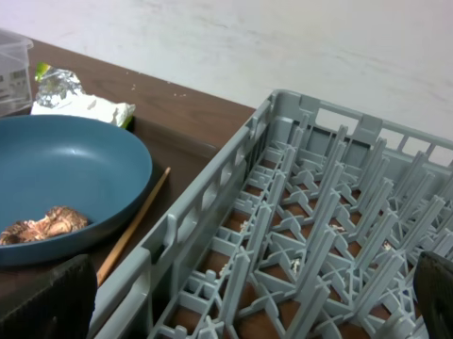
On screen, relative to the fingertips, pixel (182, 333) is lower.
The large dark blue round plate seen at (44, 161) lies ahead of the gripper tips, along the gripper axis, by 0.248 meters.
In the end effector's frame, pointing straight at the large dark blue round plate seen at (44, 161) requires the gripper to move down.
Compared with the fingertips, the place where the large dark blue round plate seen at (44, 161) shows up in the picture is higher.
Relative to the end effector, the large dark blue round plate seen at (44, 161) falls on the left.
